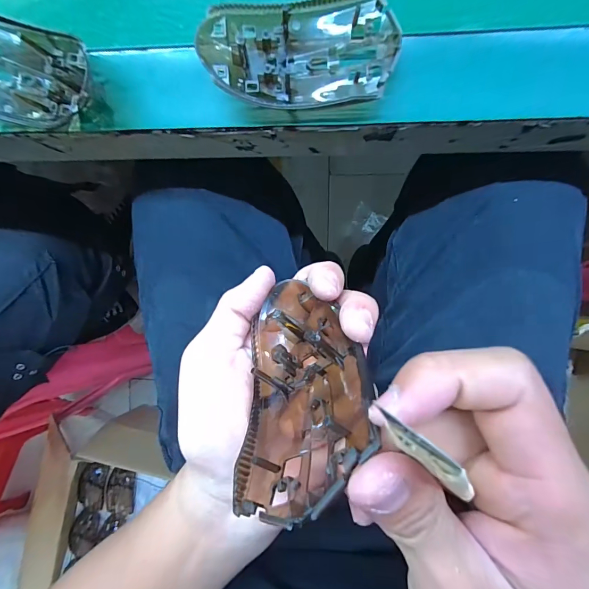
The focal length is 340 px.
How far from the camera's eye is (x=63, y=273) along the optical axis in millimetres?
456

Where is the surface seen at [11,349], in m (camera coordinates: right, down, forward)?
(-0.375, 0.076, 0.463)

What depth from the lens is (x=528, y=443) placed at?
0.294 feet

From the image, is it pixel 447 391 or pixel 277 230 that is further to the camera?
pixel 277 230

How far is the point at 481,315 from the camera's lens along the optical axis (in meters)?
0.289

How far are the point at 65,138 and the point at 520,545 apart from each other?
333mm

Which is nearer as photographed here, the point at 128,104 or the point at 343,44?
the point at 343,44

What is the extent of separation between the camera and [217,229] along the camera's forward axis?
0.320 m

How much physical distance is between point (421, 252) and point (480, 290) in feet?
0.208

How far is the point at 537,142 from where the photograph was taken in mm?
242

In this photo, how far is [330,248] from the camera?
3.190ft

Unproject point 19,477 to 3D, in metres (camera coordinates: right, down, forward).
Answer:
(-0.842, 0.568, 1.048)

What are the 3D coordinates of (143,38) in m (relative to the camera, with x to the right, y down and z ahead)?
(-0.100, -0.171, 0.242)

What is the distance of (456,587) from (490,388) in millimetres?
58

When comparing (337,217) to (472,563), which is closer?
(472,563)

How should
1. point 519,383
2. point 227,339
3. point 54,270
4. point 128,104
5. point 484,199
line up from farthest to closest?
point 54,270 > point 484,199 > point 128,104 > point 227,339 > point 519,383

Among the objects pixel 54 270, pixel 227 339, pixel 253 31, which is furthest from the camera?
pixel 54 270

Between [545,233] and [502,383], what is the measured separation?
240 millimetres

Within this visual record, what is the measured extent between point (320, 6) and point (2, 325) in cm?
49.0

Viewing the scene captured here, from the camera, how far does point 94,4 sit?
9.59 inches

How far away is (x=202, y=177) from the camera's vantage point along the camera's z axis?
1.159 ft

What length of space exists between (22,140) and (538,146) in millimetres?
370

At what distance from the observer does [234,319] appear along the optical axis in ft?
0.578
